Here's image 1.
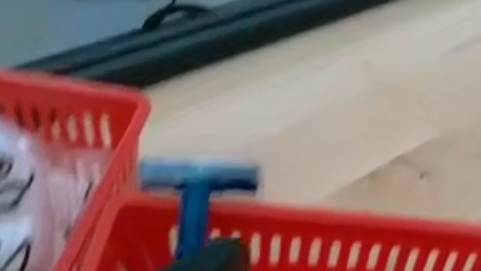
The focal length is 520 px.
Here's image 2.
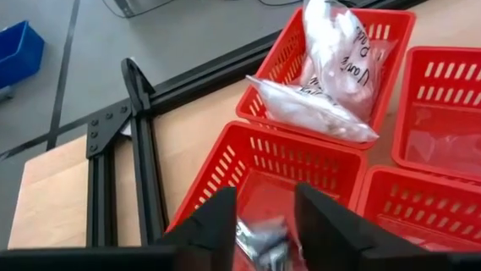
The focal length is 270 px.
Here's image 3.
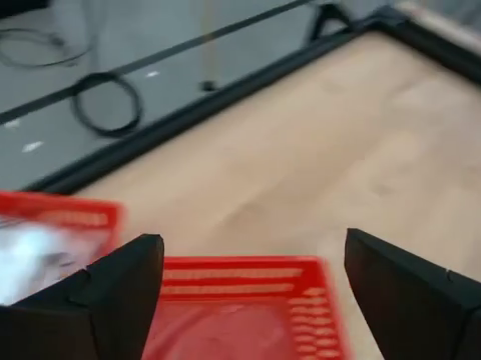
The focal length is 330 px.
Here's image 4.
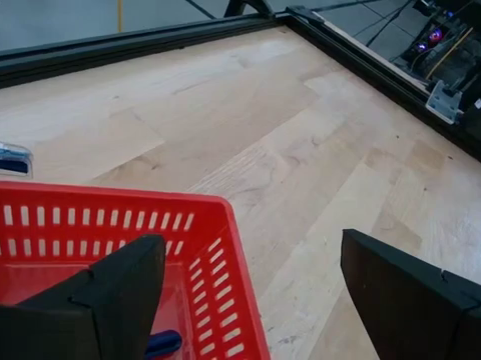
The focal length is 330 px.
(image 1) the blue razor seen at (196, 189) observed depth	0.174 m
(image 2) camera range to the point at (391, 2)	0.320 m
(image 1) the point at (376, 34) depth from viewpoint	0.335 m
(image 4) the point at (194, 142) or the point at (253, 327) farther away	The point at (194, 142)
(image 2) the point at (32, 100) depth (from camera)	2.185 m
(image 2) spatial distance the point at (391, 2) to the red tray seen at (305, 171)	0.239 m
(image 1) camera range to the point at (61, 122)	0.222 m
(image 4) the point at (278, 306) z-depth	0.221 m
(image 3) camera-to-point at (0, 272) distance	0.169 m
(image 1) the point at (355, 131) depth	0.276 m
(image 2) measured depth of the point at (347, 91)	0.229 m
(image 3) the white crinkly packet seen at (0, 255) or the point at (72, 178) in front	The white crinkly packet seen at (0, 255)
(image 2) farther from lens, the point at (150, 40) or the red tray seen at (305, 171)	The point at (150, 40)
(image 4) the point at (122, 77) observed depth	0.314 m
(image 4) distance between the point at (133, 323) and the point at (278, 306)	0.163 m
